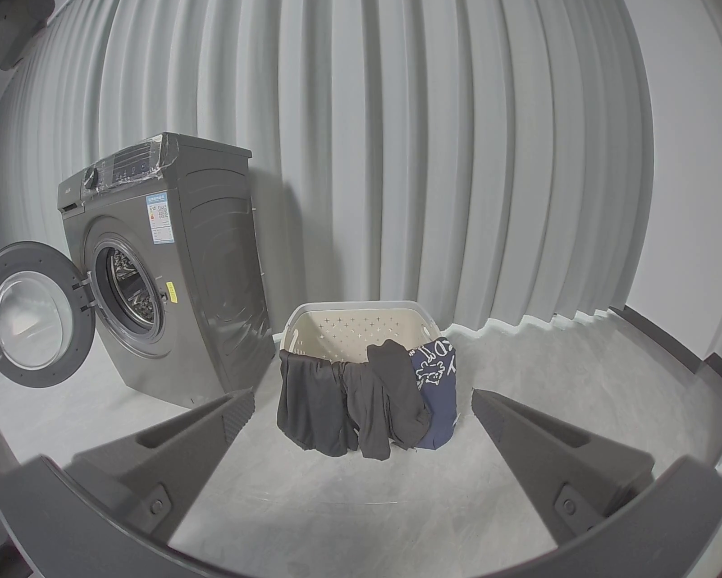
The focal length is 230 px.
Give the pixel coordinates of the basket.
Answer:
(358, 325)

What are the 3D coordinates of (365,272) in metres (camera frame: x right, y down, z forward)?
(0.018, -0.071, 1.003)

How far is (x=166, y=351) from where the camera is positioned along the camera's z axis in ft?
1.845

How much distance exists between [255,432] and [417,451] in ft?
1.654

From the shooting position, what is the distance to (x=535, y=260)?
3.182 feet

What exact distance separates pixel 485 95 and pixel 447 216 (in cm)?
55.5

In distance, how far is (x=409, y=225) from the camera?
913 mm

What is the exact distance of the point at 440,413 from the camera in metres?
0.501

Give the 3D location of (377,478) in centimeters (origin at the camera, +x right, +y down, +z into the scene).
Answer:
(4.7, 51.4, 53.5)

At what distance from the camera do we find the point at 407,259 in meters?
0.970

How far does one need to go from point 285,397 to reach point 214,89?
1.172 m

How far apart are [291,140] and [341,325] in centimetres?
73.6

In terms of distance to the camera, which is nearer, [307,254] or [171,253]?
[171,253]

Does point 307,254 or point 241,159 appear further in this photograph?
point 307,254

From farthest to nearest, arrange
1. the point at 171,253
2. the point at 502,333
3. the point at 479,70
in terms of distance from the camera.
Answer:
1. the point at 502,333
2. the point at 479,70
3. the point at 171,253

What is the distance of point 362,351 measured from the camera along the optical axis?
0.784 m

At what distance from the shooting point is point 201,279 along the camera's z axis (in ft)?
1.689

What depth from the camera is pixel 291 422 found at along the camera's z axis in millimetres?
528
